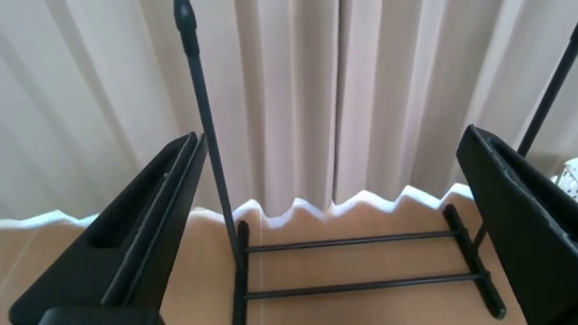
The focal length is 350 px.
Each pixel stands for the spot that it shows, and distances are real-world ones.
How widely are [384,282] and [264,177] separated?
0.503m

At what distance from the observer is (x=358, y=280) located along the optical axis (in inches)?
43.65

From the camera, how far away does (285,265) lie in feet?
3.823

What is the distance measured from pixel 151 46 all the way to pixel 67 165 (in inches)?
21.57

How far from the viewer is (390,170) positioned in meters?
1.190

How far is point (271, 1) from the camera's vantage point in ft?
2.635

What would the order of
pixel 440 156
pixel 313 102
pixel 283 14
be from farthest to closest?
pixel 440 156, pixel 313 102, pixel 283 14

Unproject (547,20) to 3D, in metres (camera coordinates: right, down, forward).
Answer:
(0.685, -0.375, 0.879)

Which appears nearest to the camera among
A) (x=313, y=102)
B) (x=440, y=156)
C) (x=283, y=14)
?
(x=283, y=14)

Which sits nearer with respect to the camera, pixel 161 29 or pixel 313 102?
pixel 161 29

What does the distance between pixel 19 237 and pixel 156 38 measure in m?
0.986

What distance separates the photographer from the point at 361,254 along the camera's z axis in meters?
1.178

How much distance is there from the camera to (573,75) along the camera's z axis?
1.005 metres

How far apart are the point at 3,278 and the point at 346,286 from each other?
1.112m

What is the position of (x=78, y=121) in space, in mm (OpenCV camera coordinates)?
(-594, -116, 1014)

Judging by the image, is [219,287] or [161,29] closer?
[161,29]

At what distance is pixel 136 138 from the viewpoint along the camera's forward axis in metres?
1.035

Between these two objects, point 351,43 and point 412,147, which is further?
point 412,147

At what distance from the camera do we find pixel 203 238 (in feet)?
4.155

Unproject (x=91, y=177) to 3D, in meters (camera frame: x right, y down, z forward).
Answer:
(-0.648, 0.049, 1.180)

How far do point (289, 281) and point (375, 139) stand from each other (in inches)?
21.10

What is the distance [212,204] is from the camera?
49.91 inches

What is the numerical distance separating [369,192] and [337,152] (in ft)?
0.997
